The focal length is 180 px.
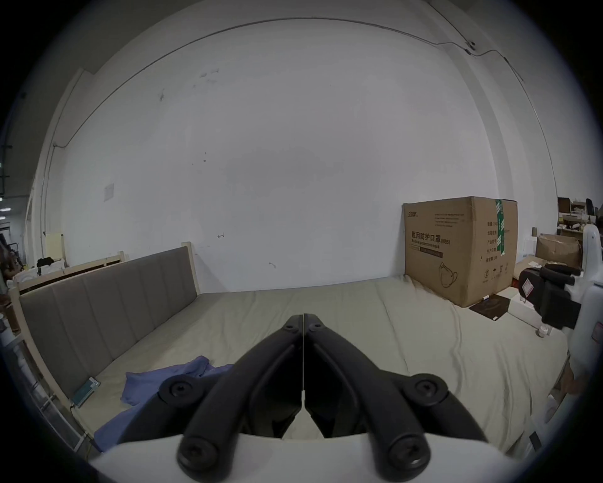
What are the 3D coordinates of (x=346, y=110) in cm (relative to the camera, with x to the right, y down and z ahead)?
(31.8, -94.2, 102.8)

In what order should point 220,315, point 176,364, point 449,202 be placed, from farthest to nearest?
point 220,315, point 449,202, point 176,364

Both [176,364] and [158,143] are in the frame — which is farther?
[158,143]

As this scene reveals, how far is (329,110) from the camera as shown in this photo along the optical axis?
1031 millimetres

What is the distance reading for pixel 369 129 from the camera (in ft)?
3.428

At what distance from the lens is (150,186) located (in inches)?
42.53

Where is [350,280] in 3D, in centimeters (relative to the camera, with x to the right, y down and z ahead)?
(33.2, 25.6, 116.6)

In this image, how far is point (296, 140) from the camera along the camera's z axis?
1.062 metres

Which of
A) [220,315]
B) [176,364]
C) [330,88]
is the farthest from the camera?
[330,88]

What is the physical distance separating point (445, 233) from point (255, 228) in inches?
43.43

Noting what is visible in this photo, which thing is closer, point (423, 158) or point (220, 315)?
point (220, 315)

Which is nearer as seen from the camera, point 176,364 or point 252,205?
point 176,364

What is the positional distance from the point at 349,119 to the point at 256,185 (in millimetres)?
801

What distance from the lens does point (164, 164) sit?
1064 mm

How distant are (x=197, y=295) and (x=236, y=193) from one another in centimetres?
77.1

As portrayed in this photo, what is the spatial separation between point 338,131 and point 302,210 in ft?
1.983

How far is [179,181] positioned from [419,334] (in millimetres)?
1650

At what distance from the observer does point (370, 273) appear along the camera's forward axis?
1.157 meters

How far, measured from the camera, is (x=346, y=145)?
3.491 ft

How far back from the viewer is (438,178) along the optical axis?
1068 millimetres

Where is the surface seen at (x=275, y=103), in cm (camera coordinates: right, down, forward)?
(-18.8, -99.8, 102.5)

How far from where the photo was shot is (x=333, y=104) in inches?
40.29

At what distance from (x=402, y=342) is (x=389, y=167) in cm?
108.0
